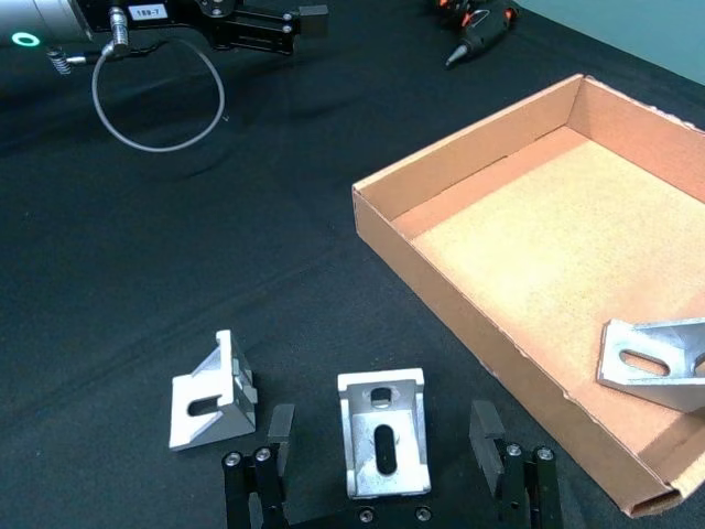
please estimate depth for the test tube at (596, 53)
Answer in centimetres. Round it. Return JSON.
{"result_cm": null}

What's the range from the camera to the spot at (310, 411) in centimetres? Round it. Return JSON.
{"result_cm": 21}

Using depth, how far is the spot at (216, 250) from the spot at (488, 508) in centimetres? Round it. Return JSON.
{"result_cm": 21}

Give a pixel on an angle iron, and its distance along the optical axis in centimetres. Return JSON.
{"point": [382, 446], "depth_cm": 19}

